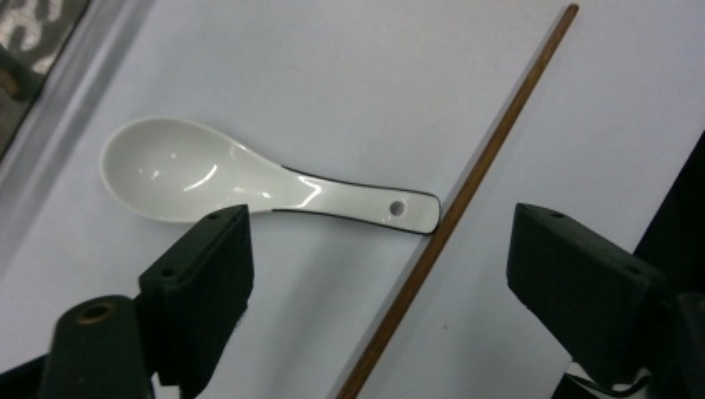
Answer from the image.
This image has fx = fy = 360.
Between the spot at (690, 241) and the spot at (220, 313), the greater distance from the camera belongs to the spot at (690, 241).
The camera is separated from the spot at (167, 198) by 144 mm.
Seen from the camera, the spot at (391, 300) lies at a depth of 155 mm.
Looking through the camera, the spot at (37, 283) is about 160 mm away.
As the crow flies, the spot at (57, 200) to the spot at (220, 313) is 134 mm.
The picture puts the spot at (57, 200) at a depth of 161 mm.
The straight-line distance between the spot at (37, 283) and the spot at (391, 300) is 158 mm.
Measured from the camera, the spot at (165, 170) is 145 mm away.
